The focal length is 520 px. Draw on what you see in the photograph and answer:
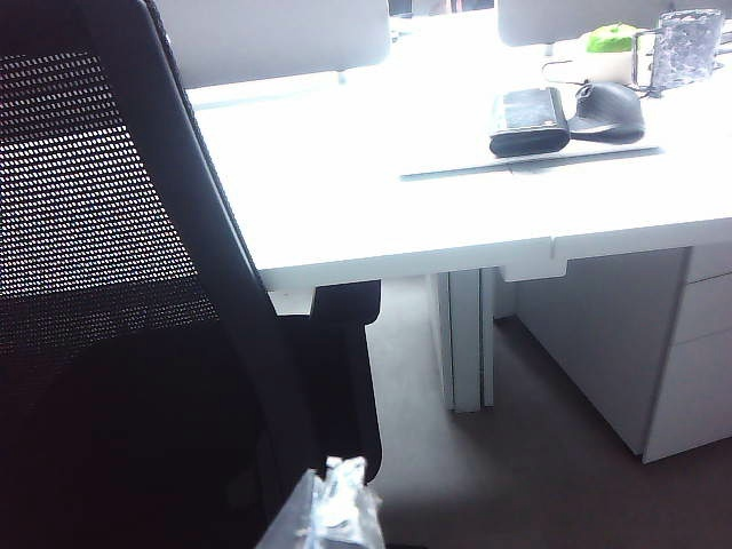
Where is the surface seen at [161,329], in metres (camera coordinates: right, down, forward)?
(-0.180, 0.049, 0.446)

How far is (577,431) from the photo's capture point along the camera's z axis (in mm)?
1269

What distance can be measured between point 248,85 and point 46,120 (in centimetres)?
82.5

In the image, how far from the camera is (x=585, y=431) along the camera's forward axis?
1267 mm

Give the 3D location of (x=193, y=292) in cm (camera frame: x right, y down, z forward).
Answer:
(-14.4, 1.6, 42.1)

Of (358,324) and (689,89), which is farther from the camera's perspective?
(689,89)

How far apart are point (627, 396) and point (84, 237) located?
3.721 ft

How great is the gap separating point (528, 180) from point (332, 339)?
293 millimetres

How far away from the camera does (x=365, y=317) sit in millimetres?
608

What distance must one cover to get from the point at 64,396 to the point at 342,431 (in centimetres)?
35.1

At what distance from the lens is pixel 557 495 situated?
3.724ft

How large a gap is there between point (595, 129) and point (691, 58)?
0.947 feet

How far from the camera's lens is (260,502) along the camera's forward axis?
1.806 feet

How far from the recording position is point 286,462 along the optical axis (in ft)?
1.750

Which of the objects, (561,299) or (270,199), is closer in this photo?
(270,199)

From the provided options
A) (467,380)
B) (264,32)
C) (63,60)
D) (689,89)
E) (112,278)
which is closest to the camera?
(63,60)

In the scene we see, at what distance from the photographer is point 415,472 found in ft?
4.008

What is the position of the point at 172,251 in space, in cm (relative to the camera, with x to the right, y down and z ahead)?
(-15.1, -1.6, 39.2)

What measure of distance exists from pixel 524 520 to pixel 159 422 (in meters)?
0.870

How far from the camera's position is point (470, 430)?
1306 mm

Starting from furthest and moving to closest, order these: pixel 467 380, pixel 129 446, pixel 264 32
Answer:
1. pixel 467 380
2. pixel 264 32
3. pixel 129 446

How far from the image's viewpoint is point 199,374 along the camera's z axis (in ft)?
1.579

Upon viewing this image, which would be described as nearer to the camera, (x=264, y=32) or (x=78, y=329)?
(x=78, y=329)
